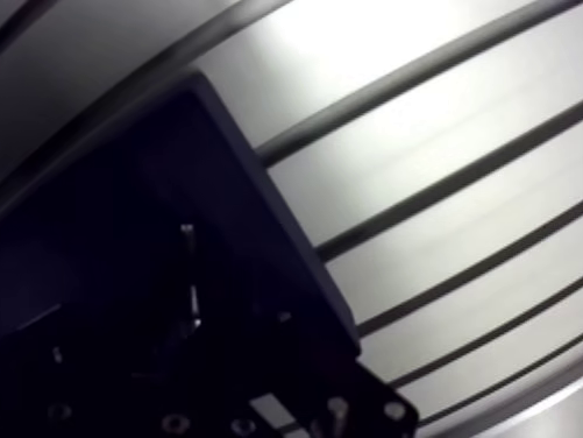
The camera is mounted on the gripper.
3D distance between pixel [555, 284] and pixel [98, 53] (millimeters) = 244
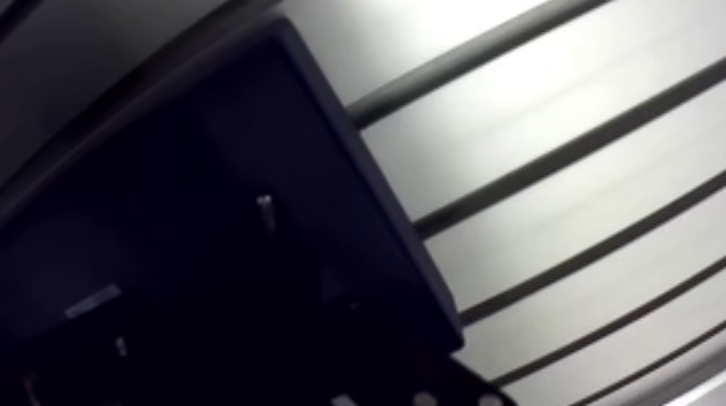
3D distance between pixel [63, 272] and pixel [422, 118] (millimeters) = 155
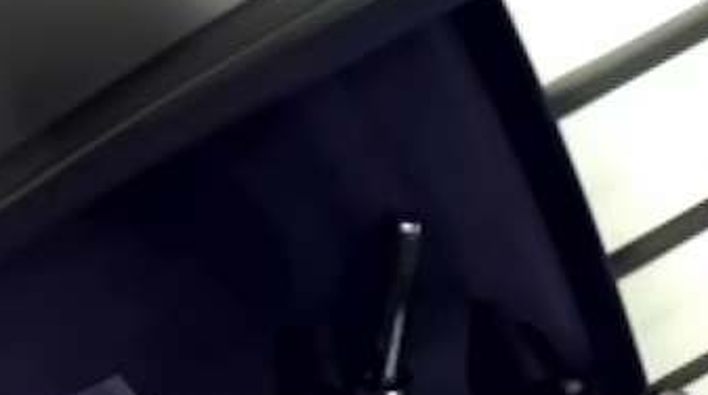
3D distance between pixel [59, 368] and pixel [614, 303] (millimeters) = 135
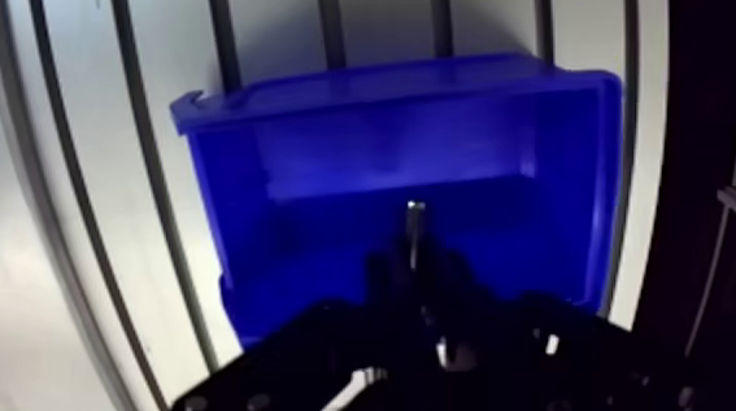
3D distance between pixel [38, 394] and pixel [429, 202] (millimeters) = 319
